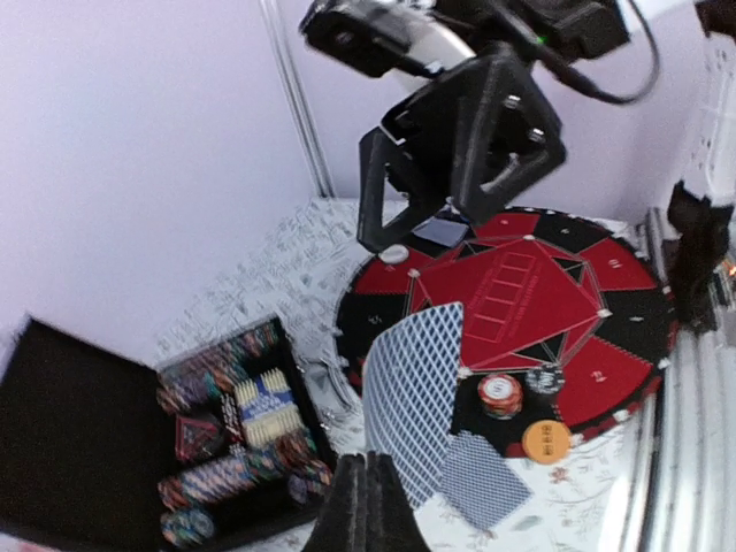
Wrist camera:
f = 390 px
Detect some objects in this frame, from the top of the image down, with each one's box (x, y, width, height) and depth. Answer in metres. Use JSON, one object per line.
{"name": "red round poker mat", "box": [336, 208, 340, 249], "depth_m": 0.511}
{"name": "black poker chip case", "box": [0, 319, 336, 233], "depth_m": 0.333}
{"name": "black poker chip", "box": [524, 363, 41, 35], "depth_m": 0.358}
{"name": "orange poker chip", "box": [522, 420, 50, 45], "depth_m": 0.331}

